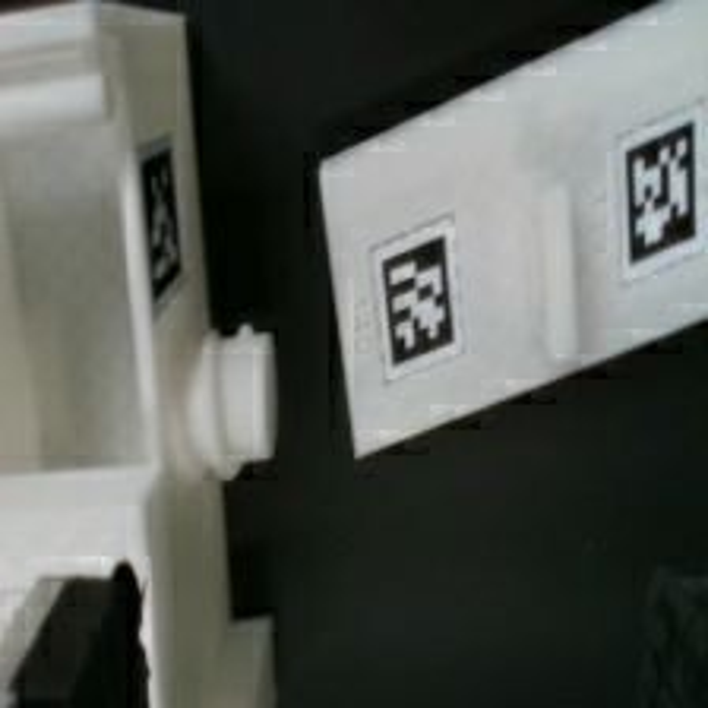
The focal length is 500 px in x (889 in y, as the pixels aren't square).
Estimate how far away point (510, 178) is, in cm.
15.0
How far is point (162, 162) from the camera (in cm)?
13.5
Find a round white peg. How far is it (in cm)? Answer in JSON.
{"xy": [238, 396], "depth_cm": 13.4}
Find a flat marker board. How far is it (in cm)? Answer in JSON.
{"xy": [507, 270], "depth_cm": 15.4}
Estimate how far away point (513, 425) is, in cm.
17.6
